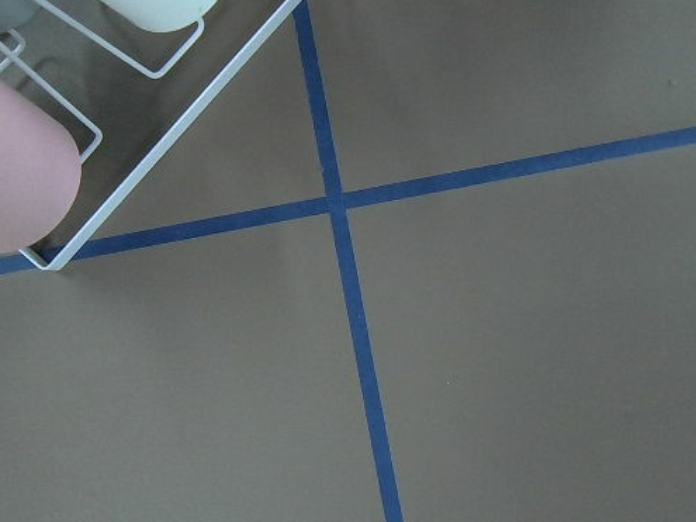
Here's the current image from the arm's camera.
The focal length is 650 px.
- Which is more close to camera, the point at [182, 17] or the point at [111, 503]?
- the point at [182, 17]
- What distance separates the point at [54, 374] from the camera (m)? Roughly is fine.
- approximately 0.39 meters
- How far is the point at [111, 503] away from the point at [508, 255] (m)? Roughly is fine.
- approximately 0.27 meters
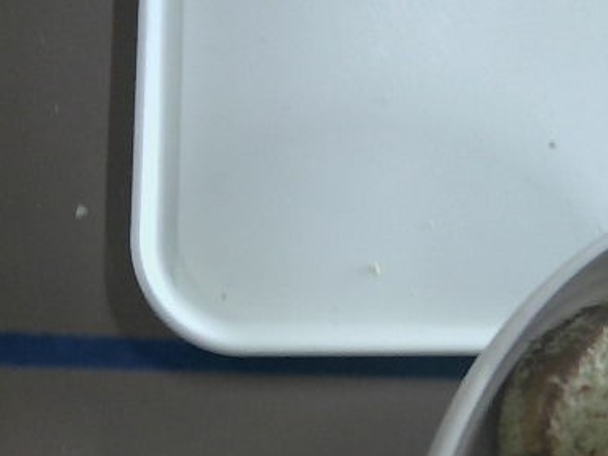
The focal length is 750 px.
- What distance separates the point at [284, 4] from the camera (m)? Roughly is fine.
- approximately 0.26 meters
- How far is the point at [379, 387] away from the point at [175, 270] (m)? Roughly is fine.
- approximately 0.08 meters
